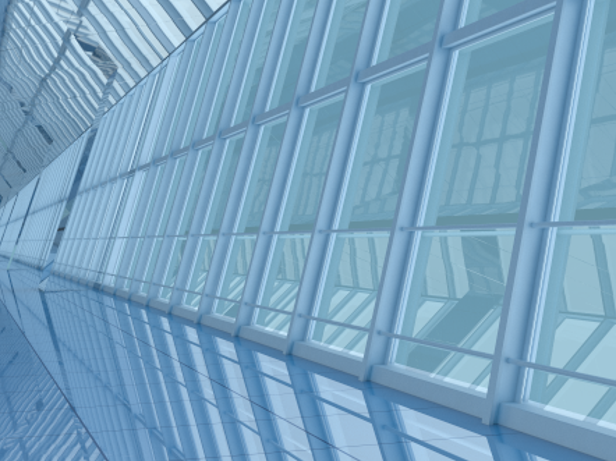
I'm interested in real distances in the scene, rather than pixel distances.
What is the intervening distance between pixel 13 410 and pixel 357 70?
4368 millimetres

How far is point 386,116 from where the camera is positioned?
93.8ft

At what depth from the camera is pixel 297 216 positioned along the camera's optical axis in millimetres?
25372

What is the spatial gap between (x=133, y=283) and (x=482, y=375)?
45.5 ft

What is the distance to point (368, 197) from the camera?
27160mm

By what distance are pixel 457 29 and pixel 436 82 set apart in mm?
443

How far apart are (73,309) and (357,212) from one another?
1029 cm

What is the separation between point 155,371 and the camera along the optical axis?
9.32 m

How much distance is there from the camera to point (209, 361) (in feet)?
32.5

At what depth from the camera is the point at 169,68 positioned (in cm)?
2411

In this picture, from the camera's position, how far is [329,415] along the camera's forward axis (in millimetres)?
6871

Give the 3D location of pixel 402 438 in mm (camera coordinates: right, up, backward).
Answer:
(439, -914, -6100)

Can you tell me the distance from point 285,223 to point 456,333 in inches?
274

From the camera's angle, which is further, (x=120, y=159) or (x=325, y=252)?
(x=120, y=159)

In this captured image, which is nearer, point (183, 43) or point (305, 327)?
point (305, 327)

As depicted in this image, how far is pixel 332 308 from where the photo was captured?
2583 cm

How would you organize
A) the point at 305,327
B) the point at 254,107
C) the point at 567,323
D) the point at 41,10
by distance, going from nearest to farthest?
the point at 305,327
the point at 254,107
the point at 41,10
the point at 567,323

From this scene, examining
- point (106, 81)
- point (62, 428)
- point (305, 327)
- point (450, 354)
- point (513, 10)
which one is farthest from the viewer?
point (450, 354)

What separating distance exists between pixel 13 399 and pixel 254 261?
4516mm

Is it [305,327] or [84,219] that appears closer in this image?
[305,327]

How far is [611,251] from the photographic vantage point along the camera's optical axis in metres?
36.6

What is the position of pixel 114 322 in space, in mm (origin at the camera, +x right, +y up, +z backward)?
(-2238, -988, -14664)

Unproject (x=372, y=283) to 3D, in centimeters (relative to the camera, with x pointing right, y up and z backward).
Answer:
(139, -103, -2693)
